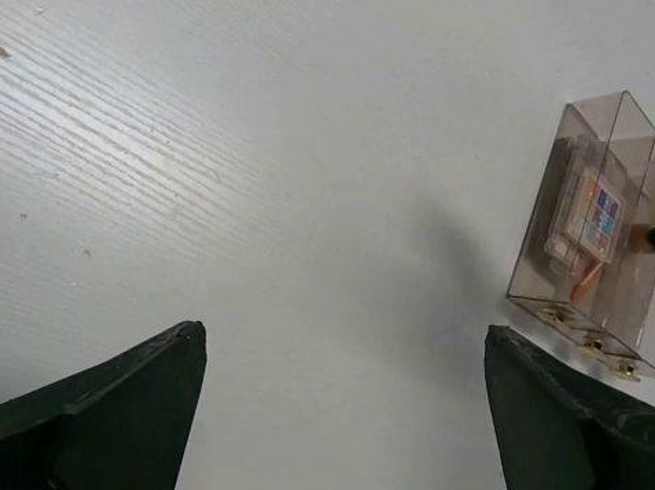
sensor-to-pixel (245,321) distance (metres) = 0.355
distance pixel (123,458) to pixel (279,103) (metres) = 0.296
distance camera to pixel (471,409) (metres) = 0.482
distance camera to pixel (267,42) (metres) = 0.361
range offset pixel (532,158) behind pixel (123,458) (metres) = 0.423
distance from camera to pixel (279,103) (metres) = 0.366
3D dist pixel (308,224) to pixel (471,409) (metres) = 0.240
